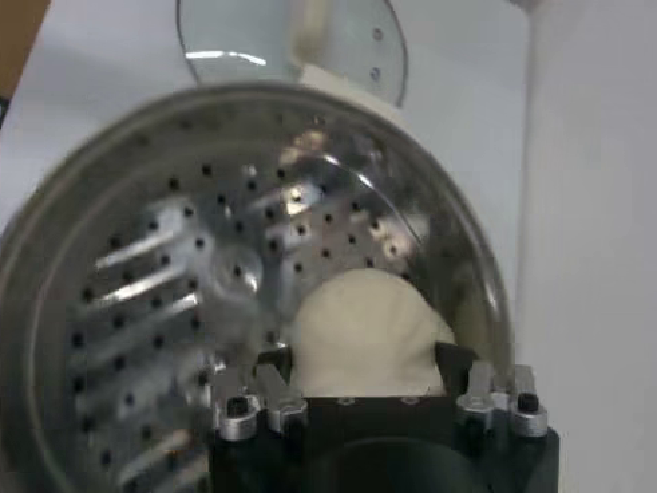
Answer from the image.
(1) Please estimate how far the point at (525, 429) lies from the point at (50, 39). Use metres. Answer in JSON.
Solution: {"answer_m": 0.535}
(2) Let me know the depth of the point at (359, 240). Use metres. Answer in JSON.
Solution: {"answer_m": 0.350}
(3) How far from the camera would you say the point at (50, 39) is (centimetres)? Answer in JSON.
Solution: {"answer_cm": 45.3}
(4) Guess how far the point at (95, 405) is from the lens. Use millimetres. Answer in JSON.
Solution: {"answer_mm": 269}
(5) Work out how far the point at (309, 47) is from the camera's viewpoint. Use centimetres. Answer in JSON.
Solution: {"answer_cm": 52.7}
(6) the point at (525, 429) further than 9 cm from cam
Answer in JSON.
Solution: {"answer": true}
